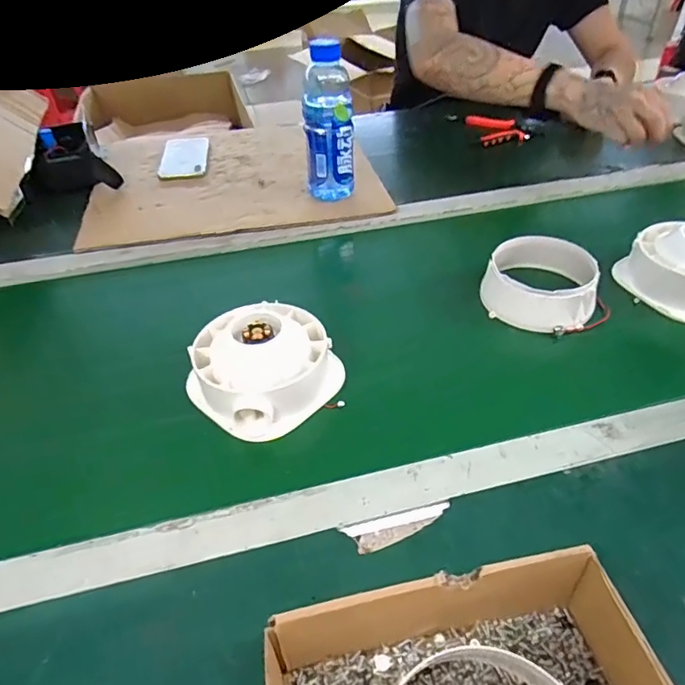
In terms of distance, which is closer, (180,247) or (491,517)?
(491,517)

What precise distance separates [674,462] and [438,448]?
1.558 feet

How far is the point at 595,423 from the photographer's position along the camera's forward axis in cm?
46.6

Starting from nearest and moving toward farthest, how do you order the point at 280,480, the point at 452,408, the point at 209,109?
the point at 452,408 → the point at 280,480 → the point at 209,109

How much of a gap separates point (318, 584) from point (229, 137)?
0.854 m

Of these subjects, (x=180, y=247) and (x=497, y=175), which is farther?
(x=497, y=175)

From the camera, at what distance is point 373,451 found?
91.4 centimetres

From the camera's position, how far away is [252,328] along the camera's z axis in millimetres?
492

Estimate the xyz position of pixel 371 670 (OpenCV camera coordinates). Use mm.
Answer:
(17, 200, 318)

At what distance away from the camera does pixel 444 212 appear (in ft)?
2.532

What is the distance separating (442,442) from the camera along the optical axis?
887mm

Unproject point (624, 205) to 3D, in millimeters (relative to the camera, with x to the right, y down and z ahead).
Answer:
(490, -238, 905)

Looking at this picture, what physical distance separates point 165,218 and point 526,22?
0.972 meters

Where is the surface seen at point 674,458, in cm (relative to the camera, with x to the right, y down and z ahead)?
(27.9, 9.8, 43.8)

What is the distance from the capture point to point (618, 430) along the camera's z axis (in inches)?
18.12

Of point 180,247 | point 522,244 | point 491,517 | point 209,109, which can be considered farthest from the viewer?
point 209,109

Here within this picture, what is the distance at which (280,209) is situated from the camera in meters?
0.778

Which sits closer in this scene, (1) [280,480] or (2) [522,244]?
(2) [522,244]

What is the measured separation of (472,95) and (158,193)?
1.768ft

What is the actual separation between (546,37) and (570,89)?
59.6 cm

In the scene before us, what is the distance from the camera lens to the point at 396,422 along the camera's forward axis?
0.903 metres

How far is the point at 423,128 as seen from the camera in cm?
107.3

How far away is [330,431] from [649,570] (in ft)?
2.028
